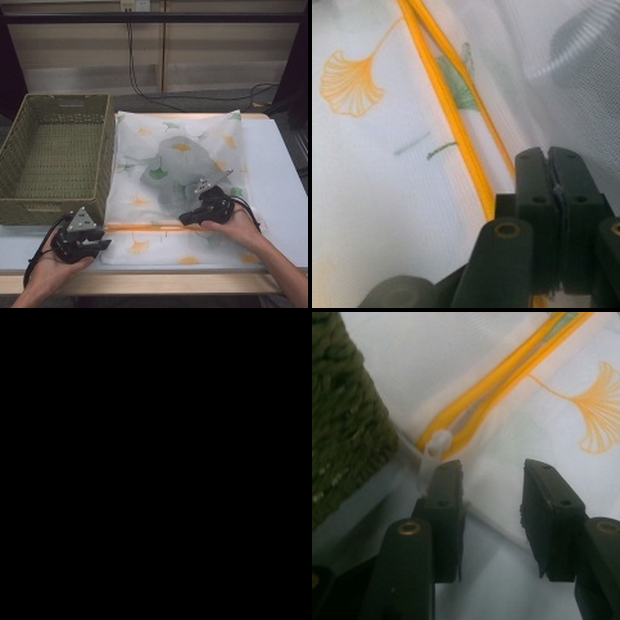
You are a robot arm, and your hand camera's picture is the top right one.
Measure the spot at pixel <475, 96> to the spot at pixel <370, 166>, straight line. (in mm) 58 millimetres
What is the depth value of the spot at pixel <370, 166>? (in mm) 158 millimetres
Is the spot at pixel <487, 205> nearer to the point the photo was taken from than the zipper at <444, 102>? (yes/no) yes
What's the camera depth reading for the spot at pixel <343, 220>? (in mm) 152 millimetres
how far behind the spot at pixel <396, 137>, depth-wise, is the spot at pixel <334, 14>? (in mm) 61 millimetres
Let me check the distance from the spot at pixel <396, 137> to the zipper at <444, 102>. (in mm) 27 millimetres
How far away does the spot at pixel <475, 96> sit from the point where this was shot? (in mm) 163 millimetres
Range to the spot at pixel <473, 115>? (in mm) 157 millimetres
